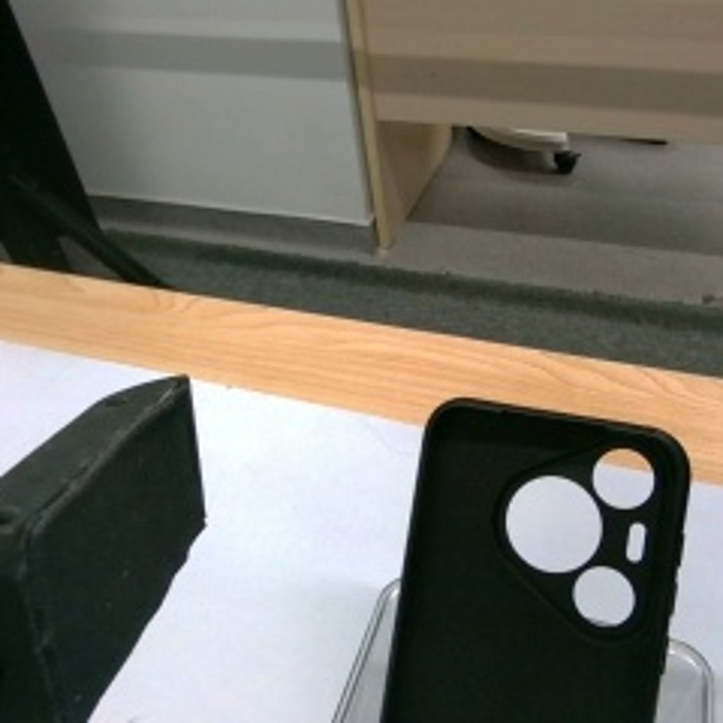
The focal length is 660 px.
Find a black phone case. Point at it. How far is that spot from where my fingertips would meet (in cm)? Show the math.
Where the fingertips would meet: at (483, 411), depth ≈ 11.2 cm
Black phone case: at (528, 579), depth ≈ 19.6 cm
Ahead = object depth - fingertip depth = 19.6 - 11.2 = 8.4 cm
Right of the fingertips ≈ 2.0 cm
Down from the fingertips ≈ 5.7 cm
Distance = √(ahead² + right² + down²) = √(8.4² + 2.0² + 5.7²) = 10.3 cm
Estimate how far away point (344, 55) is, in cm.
128.7
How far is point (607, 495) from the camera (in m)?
0.316
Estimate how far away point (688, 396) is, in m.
0.384
